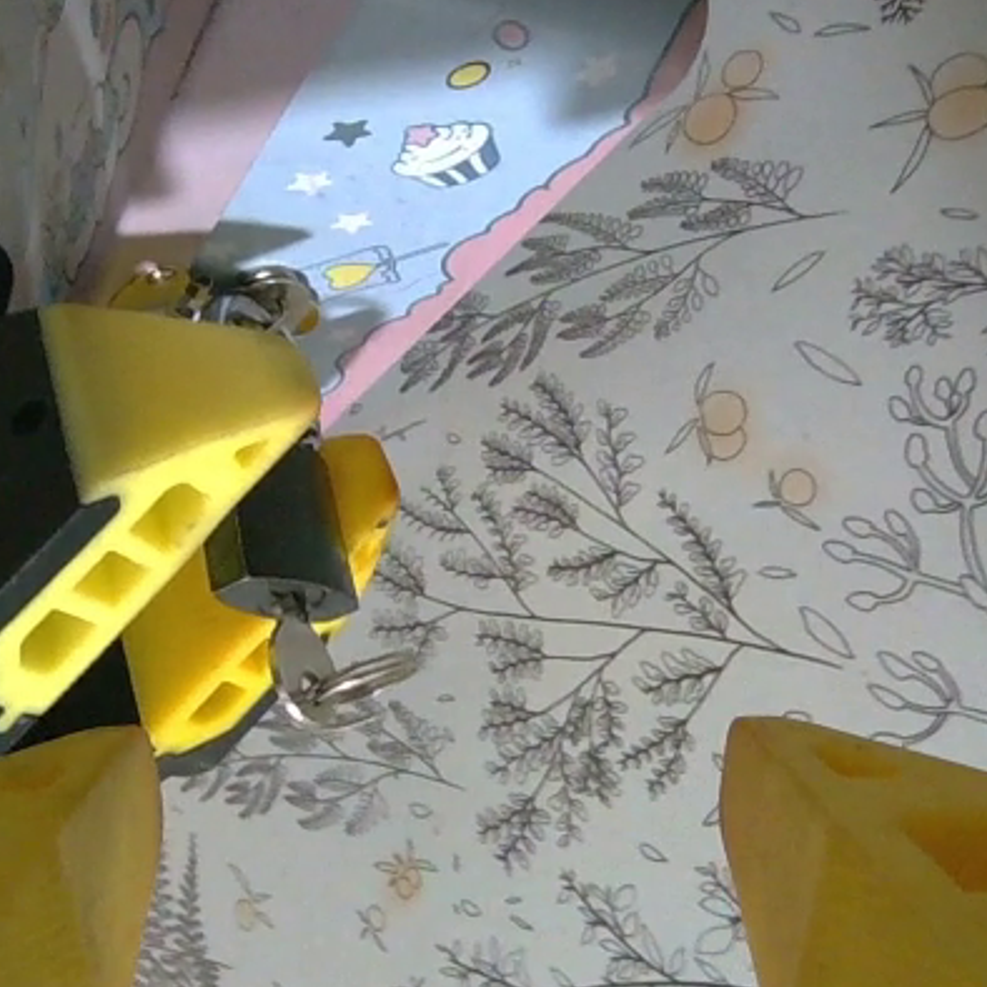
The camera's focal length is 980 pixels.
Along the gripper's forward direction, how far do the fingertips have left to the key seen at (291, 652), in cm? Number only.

4.8

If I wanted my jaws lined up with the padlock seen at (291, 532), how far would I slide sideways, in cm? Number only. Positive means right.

-2.2

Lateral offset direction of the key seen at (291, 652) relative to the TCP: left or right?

left

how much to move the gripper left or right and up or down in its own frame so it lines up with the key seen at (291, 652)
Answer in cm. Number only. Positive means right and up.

-2.1, -2.5

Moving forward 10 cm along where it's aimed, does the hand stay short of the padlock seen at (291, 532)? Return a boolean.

false

